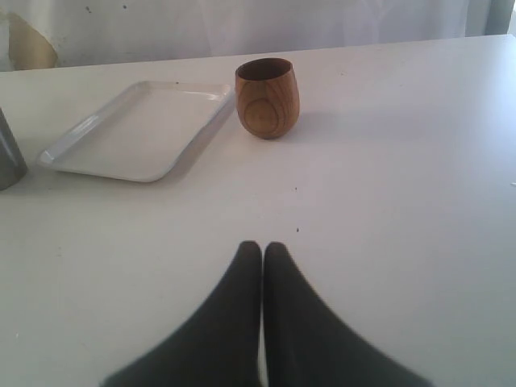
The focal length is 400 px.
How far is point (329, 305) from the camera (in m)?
0.283
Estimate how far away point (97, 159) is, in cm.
49.5
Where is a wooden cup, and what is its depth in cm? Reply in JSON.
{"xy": [267, 98], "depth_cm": 44.3}
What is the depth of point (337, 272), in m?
0.306
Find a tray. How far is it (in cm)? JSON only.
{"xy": [137, 133], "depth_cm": 53.8}
